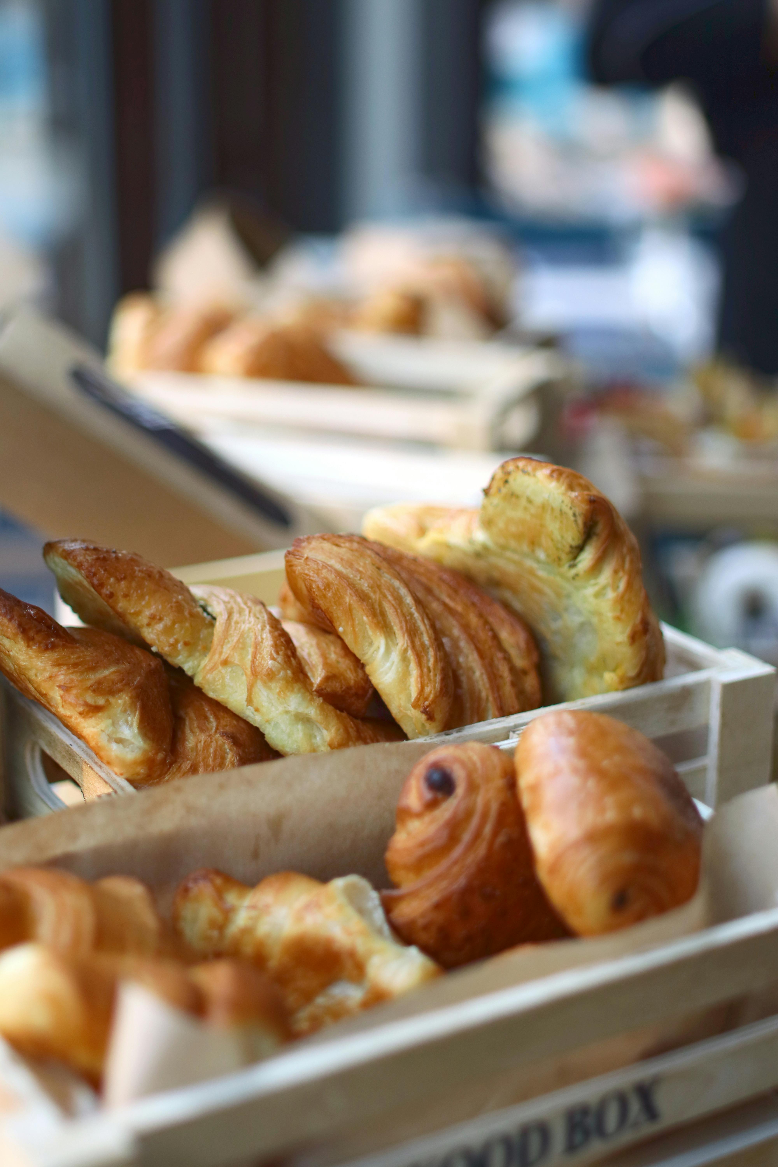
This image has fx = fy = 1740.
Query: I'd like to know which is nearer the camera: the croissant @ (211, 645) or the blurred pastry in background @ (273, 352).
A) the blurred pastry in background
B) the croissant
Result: B
